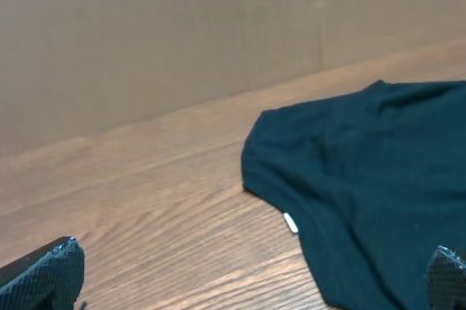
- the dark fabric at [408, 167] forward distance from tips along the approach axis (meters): 0.26
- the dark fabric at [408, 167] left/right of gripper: right
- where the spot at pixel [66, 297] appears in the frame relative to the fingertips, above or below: below
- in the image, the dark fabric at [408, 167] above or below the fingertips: above
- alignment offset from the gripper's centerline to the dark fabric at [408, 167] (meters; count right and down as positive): 0.16, 0.14
